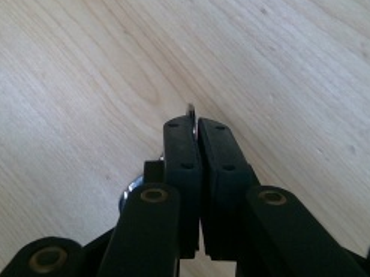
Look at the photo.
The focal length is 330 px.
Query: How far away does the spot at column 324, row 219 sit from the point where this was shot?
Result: 146 millimeters
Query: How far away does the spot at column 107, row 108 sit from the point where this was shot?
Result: 146 millimeters
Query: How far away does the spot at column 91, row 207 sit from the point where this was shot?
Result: 147 millimeters
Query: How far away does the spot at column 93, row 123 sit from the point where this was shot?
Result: 146 millimeters
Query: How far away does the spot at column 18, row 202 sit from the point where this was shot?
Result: 148 millimeters
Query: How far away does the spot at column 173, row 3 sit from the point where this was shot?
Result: 144 millimeters
